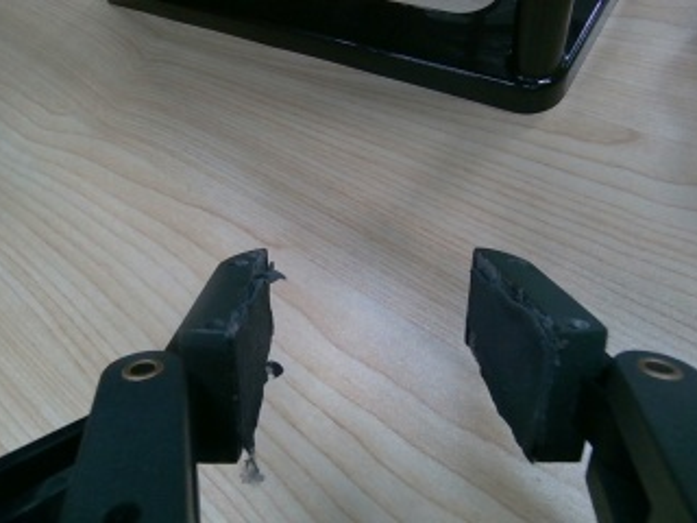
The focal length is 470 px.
<question>Guess how far the point at (x=33, y=334) is from the lens.
A: 18.7 centimeters B: 39.3 centimeters C: 174.3 centimeters D: 82.8 centimeters</question>
<answer>A: 18.7 centimeters</answer>
<question>Say how much deeper the point at (x=282, y=487) sits than the point at (x=597, y=393).
A: 6.8 centimeters B: 11.4 centimeters</question>
<answer>A: 6.8 centimeters</answer>
<question>Taking depth into account, what's the distance between the point at (x=630, y=412) and the point at (x=33, y=334)?
A: 38.2 centimeters B: 70.7 centimeters C: 20.7 centimeters</question>
<answer>C: 20.7 centimeters</answer>
<question>Tell me the distance from the viewpoint to the point at (x=173, y=247).
A: 8.7 centimeters B: 18.8 centimeters</question>
<answer>B: 18.8 centimeters</answer>
<question>Find the depth of the point at (x=133, y=105).
A: 12.2 centimeters B: 23.1 centimeters</question>
<answer>B: 23.1 centimeters</answer>
<question>quick q: the point at (x=630, y=412) farther from cam than the point at (x=552, y=208)?
A: No B: Yes</question>
<answer>A: No</answer>
